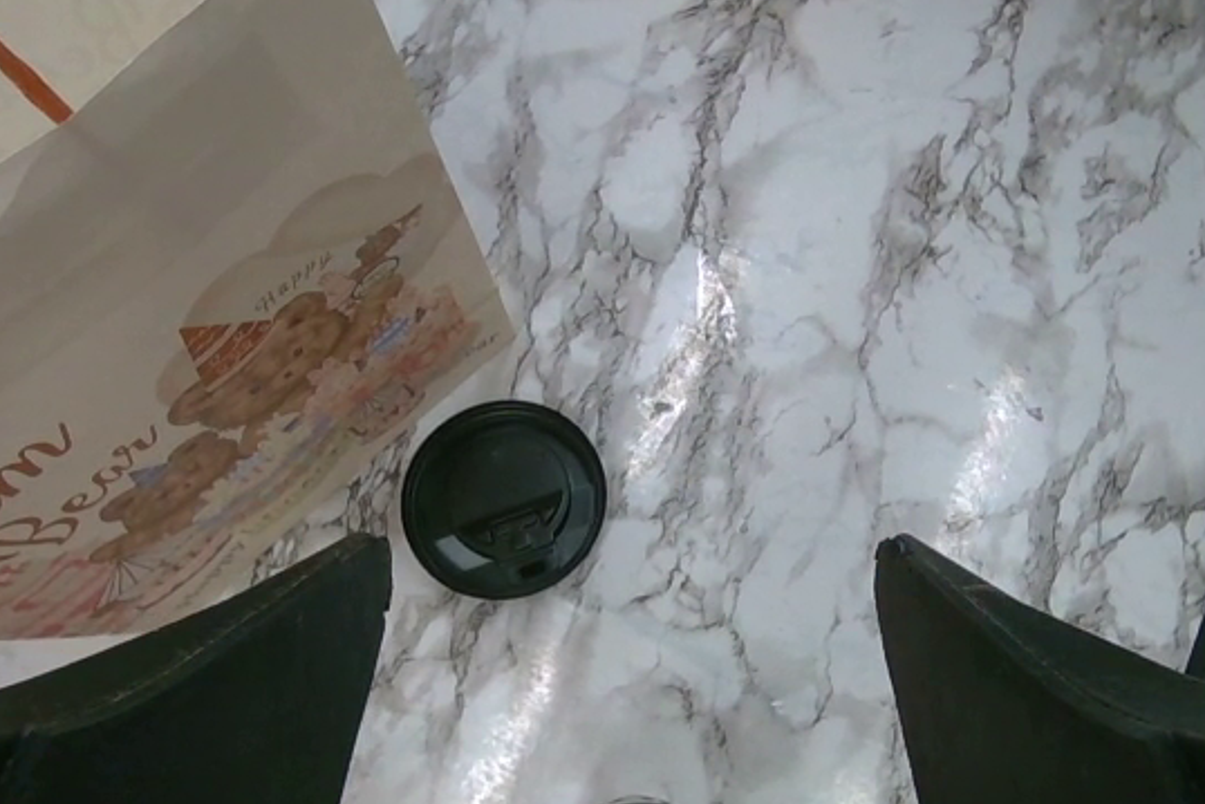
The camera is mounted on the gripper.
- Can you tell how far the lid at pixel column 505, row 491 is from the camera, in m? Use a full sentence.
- From the lens, the lid at pixel column 505, row 491 is about 0.41 m away.
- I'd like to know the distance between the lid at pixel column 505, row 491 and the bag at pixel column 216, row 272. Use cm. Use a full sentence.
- Taking depth into account, the lid at pixel column 505, row 491 and the bag at pixel column 216, row 272 are 20 cm apart.
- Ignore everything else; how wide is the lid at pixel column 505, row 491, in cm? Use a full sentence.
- The span of the lid at pixel column 505, row 491 from edge to edge is 9 cm.
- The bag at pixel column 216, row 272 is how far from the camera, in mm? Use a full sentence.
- The bag at pixel column 216, row 272 is at a depth of 219 mm.
